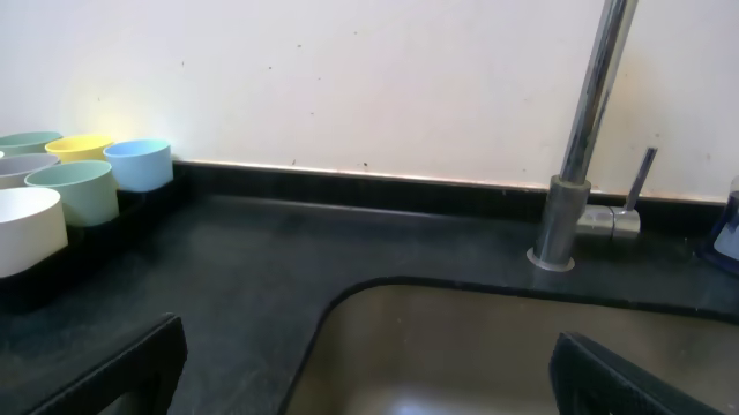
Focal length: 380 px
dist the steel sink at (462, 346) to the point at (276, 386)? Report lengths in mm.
208mm
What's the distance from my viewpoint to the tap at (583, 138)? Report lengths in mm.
349mm
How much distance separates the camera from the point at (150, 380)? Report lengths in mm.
82mm
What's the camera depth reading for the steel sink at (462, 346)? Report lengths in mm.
396mm
